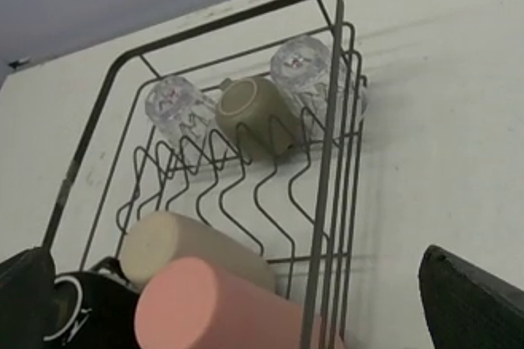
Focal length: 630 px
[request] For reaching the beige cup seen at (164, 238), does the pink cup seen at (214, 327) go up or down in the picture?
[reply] up
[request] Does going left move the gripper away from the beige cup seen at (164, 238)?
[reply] no
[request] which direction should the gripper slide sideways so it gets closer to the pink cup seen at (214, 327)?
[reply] left
